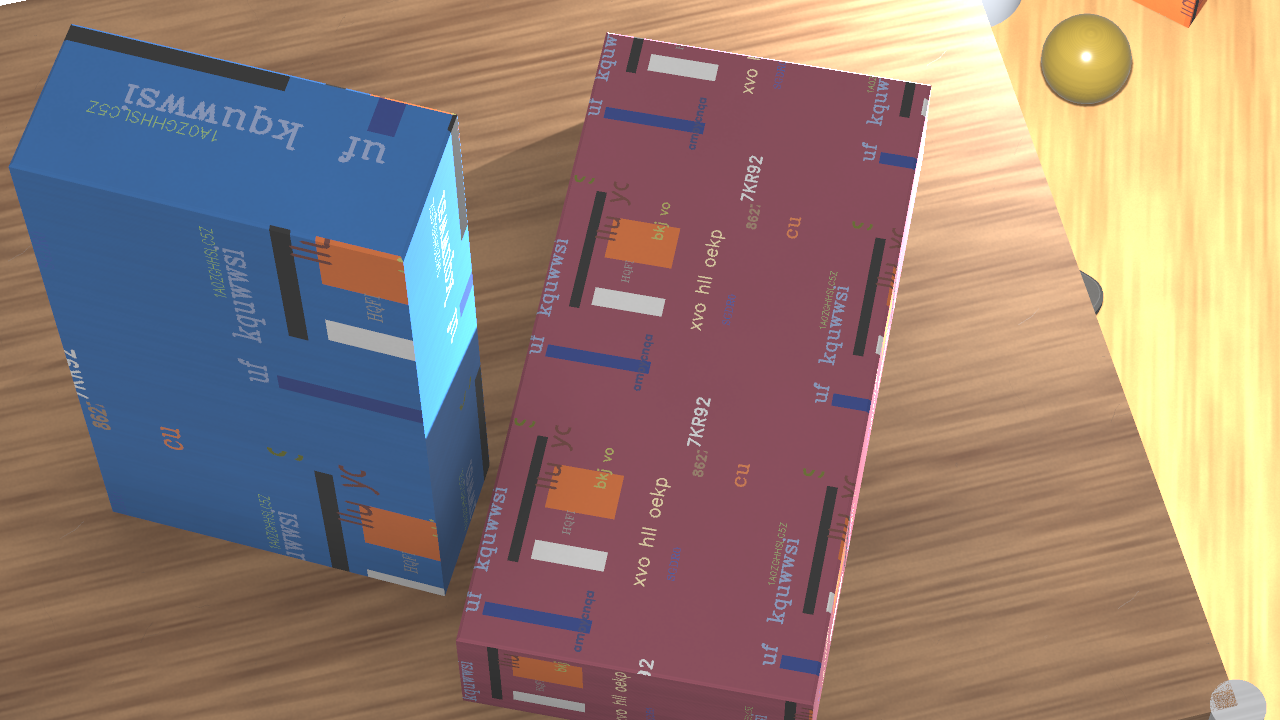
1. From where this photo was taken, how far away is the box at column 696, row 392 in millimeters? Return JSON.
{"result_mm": 870}
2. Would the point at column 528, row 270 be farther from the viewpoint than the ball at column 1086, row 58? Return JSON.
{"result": false}
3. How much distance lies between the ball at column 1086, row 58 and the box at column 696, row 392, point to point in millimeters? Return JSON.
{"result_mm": 689}
